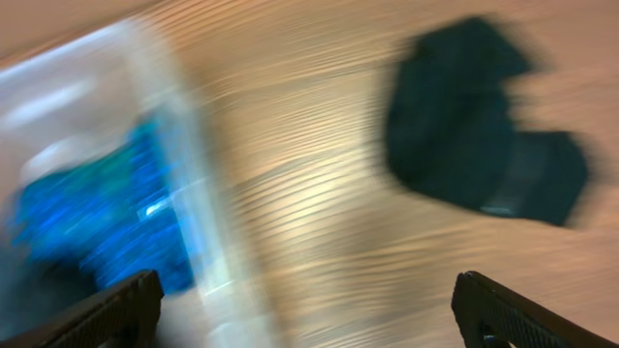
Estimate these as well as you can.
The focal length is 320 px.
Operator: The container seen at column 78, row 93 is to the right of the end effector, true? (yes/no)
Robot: No
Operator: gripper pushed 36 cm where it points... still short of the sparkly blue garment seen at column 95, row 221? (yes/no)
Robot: No
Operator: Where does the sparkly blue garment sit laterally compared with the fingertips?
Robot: Best guess: 23.0 cm left.
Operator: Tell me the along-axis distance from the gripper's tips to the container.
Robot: About 24.4 cm, forward only.
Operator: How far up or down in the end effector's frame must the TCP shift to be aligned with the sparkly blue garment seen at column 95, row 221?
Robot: It's 11.7 cm down.
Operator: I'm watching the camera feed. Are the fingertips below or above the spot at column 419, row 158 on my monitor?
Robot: In the image, the fingertips are below the spot at column 419, row 158.
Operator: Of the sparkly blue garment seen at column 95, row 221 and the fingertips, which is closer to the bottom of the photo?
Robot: The fingertips are nearer the bottom of the photo than the sparkly blue garment seen at column 95, row 221.
